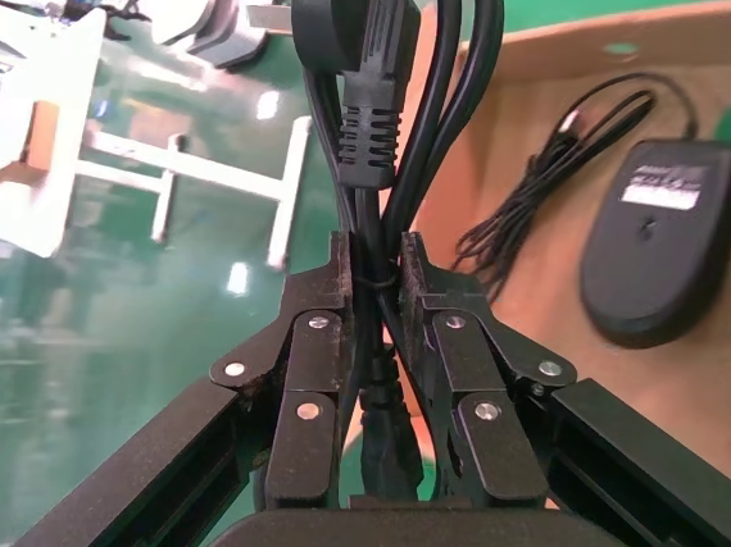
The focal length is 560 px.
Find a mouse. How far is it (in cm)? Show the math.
Location: (655, 241)
Endpoints: (630, 347), (688, 139)
Span in the image = √((688 - 630)² + (347 - 139)²) = 216 px
Real span ≈ 10.3 cm
Depth = focal length × real span / span in the image = 560 × 10.3 / 216 = 26.7 cm
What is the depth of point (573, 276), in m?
0.306
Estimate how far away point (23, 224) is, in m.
1.234
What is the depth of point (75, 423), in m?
2.605
